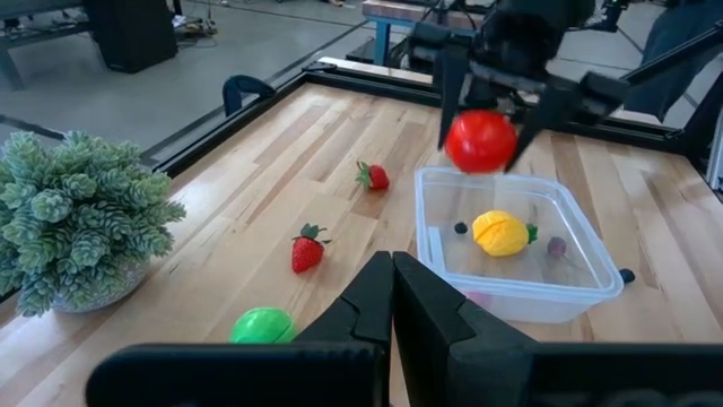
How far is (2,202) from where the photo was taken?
245mm

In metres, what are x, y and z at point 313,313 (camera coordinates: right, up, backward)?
(-0.046, -0.097, -0.333)

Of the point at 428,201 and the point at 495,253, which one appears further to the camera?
the point at 428,201

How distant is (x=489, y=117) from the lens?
0.275 m

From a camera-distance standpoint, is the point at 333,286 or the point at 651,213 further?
the point at 651,213

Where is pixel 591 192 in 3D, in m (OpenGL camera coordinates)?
(0.324, 0.020, -0.518)

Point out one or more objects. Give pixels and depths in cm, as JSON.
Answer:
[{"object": "yellow fruit", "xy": [503, 233], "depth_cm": 38.1}]

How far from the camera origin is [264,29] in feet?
14.387

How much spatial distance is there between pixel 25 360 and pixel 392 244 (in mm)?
330

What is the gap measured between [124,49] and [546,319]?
3.681 metres

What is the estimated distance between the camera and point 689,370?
0.035 metres

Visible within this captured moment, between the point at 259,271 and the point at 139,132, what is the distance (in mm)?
2402

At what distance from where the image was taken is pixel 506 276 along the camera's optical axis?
384mm

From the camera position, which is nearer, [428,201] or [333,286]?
[333,286]

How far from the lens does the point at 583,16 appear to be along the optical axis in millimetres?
290

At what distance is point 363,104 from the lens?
709 millimetres

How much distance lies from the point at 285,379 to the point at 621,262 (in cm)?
48.2

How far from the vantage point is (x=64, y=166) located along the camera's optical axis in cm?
26.3
